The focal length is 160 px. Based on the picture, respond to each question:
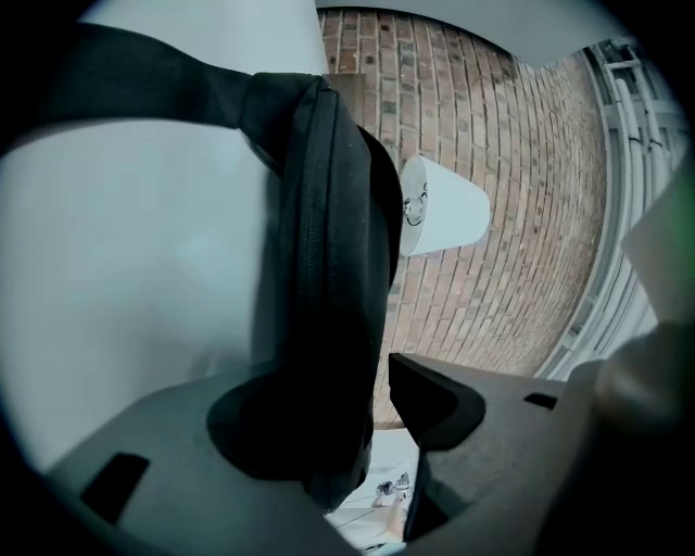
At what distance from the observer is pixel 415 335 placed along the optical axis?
621 millimetres

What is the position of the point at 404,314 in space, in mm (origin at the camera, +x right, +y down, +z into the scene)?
(208, 143, 581)

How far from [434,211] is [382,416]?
1286 mm

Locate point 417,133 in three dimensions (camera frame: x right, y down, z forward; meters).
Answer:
(0.194, -0.401, 0.353)

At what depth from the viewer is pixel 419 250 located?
1.026ft

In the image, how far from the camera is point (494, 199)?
40.6 centimetres

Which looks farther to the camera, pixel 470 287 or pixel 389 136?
pixel 470 287

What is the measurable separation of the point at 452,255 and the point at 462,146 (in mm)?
349

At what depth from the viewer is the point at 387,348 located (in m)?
0.65

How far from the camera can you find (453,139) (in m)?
0.35

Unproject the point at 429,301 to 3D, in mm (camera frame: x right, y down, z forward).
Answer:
(295, 92, 557)

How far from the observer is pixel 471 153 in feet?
1.18

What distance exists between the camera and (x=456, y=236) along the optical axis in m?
0.29

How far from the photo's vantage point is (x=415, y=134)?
0.35 m

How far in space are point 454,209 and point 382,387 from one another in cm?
88.3

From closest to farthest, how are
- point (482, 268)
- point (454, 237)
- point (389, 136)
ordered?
point (454, 237) → point (389, 136) → point (482, 268)

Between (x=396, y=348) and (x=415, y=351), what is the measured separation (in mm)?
92

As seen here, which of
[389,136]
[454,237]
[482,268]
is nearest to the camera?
[454,237]

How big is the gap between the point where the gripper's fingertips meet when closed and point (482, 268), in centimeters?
62.6

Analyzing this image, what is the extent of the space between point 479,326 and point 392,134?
809 mm

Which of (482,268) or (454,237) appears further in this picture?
(482,268)

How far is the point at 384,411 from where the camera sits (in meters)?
0.89

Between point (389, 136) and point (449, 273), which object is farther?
point (449, 273)

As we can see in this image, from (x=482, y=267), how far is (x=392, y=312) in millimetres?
374

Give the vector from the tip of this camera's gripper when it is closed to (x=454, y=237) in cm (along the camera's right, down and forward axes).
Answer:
(20.9, -13.3, 18.8)
